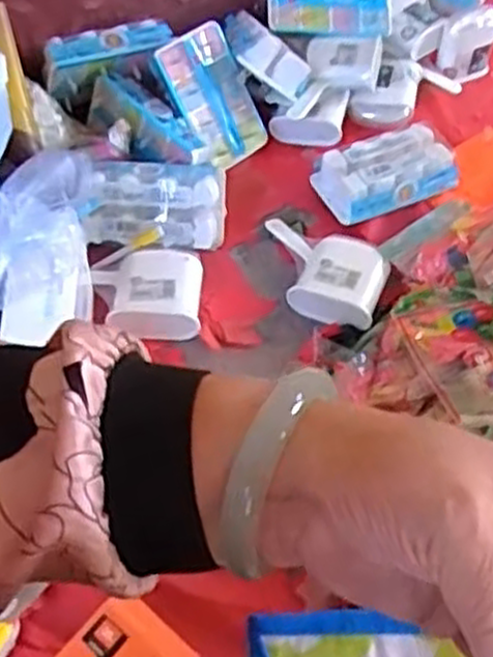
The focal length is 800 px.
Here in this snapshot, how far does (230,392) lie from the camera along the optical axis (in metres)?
0.29

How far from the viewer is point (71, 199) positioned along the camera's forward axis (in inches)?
34.21

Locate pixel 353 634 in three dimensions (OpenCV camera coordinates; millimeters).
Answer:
(45, 126, 346)

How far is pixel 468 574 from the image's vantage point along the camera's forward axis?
229 mm

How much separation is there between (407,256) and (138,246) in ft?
1.09

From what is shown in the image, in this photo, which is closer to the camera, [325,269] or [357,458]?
[357,458]

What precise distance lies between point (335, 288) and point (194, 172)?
241 mm

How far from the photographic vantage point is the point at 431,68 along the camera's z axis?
47.60 inches

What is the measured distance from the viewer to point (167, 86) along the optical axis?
3.443ft

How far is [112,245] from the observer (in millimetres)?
1000

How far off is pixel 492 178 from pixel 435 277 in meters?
0.21

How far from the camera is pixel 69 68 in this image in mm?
1037

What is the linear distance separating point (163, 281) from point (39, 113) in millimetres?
304

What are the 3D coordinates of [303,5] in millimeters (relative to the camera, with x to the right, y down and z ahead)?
(82, -467, 1122)

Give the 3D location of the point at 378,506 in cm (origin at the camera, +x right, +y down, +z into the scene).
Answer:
(4.0, 5.3, 24.7)

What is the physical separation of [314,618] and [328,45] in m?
0.95

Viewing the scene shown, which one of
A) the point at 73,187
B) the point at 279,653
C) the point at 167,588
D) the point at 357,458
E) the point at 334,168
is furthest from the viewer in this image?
the point at 334,168

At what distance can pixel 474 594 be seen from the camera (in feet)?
0.75

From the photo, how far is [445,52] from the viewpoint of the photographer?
119.6 centimetres

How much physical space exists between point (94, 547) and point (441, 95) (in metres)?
1.08

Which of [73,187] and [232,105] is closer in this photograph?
[73,187]

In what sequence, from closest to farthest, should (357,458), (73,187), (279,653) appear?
(357,458), (279,653), (73,187)

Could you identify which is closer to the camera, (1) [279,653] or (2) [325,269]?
(1) [279,653]
